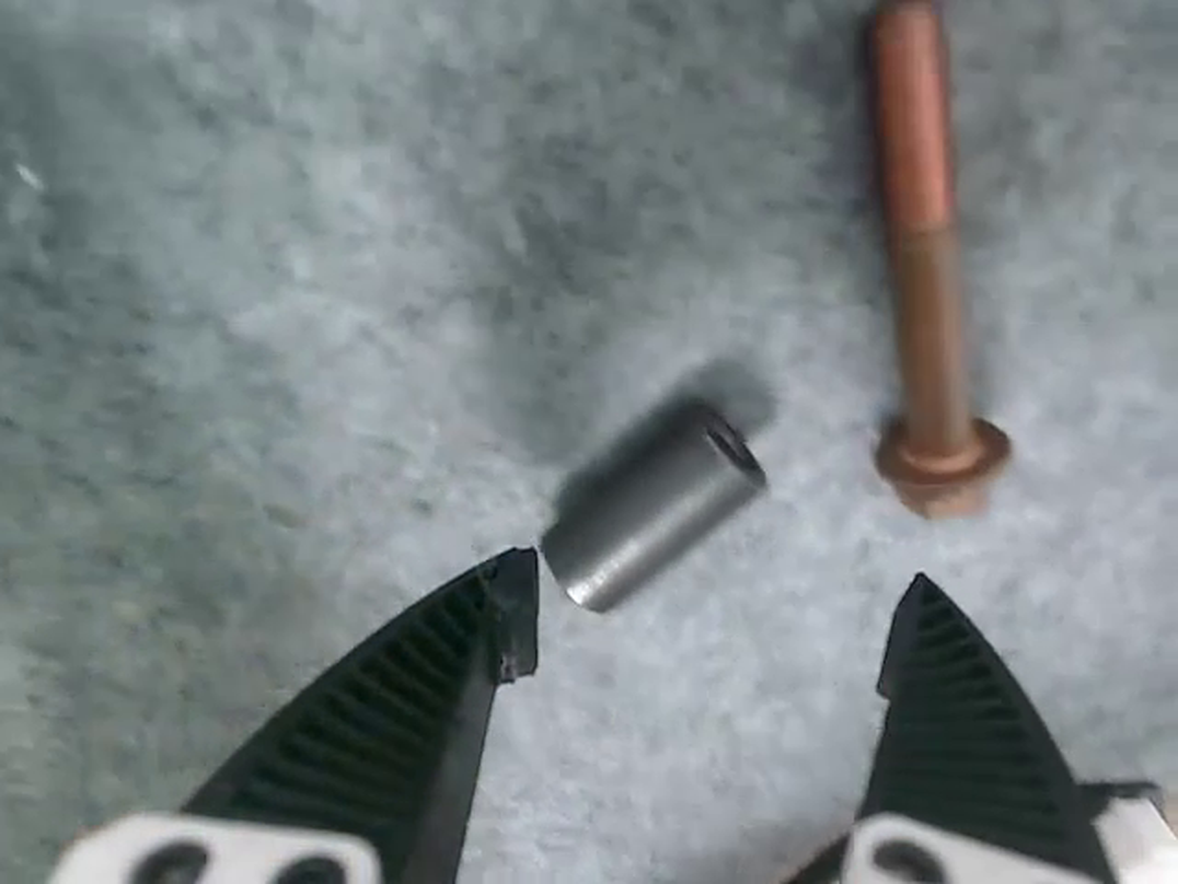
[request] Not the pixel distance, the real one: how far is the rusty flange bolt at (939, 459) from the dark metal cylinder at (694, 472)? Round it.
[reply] 4 cm.
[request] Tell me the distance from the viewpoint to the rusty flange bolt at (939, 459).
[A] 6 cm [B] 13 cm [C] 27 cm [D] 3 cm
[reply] [B]
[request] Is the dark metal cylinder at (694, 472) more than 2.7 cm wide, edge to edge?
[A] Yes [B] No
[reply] [B]
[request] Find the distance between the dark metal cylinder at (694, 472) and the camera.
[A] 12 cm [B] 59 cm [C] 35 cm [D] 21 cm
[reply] [A]
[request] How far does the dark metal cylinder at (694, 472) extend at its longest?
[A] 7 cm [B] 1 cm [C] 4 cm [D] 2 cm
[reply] [C]
